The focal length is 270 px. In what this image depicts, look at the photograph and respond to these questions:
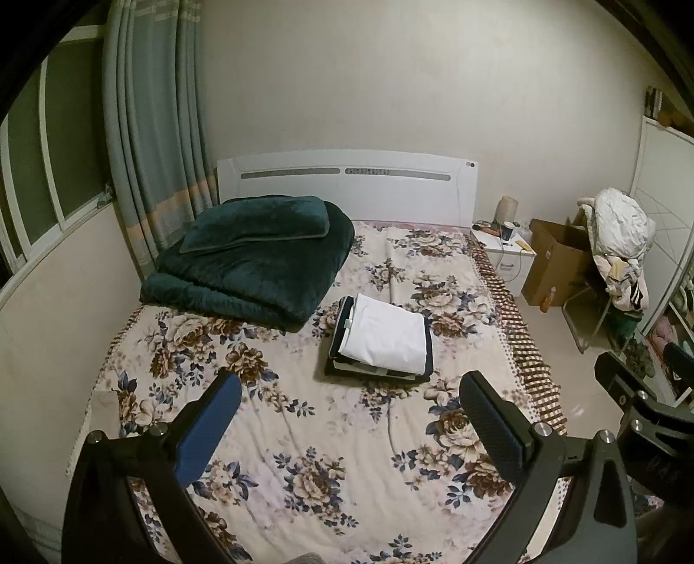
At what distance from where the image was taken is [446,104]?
1267mm

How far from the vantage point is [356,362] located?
0.796m

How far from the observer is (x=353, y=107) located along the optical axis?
1366mm

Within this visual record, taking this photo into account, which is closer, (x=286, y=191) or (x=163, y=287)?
(x=163, y=287)

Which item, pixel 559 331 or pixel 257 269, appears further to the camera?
pixel 559 331

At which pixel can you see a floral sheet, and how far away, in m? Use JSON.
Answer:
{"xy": [312, 434], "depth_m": 0.711}

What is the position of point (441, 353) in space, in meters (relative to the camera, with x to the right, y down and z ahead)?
(0.355, 0.220, 0.936)

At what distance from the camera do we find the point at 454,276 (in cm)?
131.3

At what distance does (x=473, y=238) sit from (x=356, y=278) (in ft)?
3.106

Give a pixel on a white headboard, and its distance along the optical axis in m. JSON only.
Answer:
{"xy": [347, 187], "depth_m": 1.645}

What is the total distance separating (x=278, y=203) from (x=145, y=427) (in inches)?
47.32

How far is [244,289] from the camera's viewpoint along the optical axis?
1.026 m

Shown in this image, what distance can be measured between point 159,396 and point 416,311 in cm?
110.0

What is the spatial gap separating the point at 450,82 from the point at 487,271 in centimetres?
122.2

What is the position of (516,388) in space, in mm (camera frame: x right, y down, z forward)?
(614, 340, 778)

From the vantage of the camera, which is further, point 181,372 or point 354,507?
point 181,372

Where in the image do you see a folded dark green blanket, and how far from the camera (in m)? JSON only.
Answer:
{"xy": [256, 256], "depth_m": 1.136}

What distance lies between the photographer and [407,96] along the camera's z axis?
1280mm

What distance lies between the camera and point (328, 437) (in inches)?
27.77

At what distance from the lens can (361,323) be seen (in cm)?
80.1
